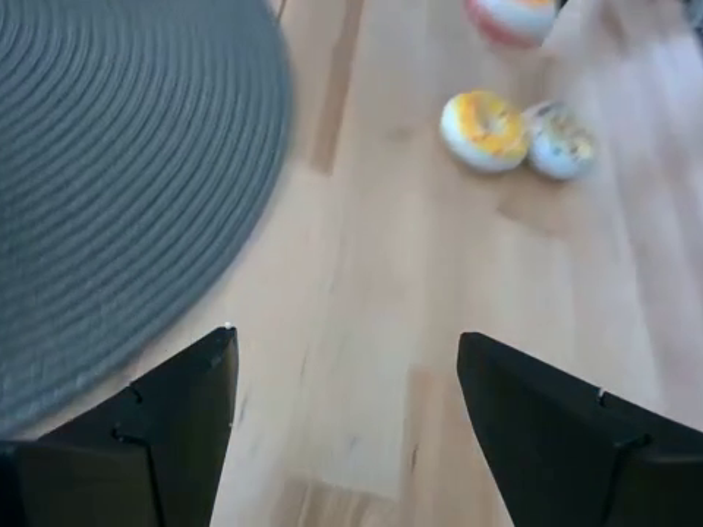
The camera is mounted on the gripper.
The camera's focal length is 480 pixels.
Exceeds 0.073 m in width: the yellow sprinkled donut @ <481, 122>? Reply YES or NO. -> NO
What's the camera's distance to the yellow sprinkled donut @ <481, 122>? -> 24.4 cm from the camera.
